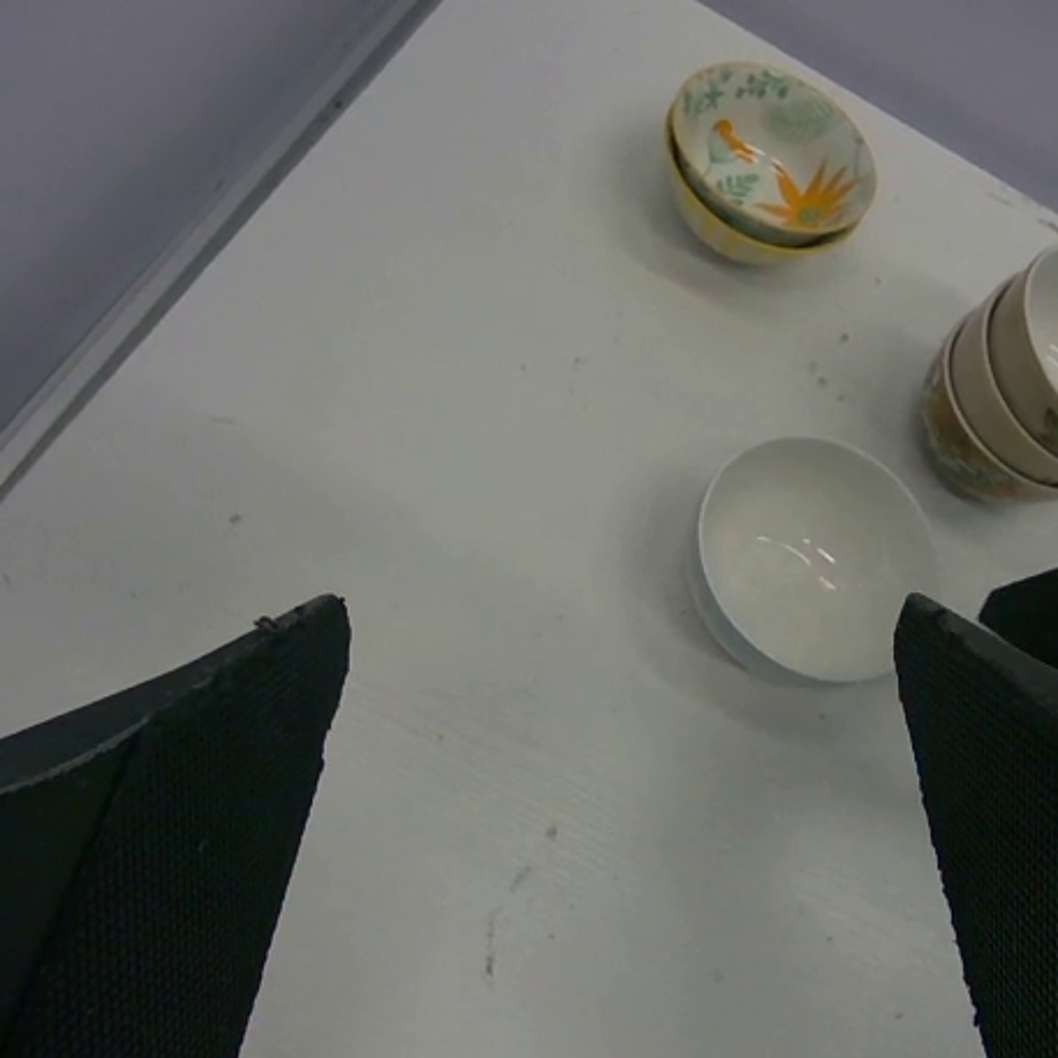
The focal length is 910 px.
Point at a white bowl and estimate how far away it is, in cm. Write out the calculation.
Pixel: (813, 554)
Edge pixels: (697, 544), (931, 580)
Span in pixels = √((931 - 697)² + (580 - 544)²) = 237 px
True span ≈ 11.2 cm
Distance = focal length · true span / span in pixels = 910 · 11.2 / 237 = 43.0 cm
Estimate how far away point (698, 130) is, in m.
0.52
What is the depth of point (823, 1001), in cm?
38.4
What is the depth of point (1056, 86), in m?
0.61
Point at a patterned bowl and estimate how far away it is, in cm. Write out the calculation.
Pixel: (776, 156)
Edge pixels: (689, 81), (853, 224)
Span in pixels = √((853 - 689)² + (224 - 81)²) = 218 px
True span ≈ 12.4 cm
Distance = focal length · true span / span in pixels = 910 · 12.4 / 218 = 51.8 cm
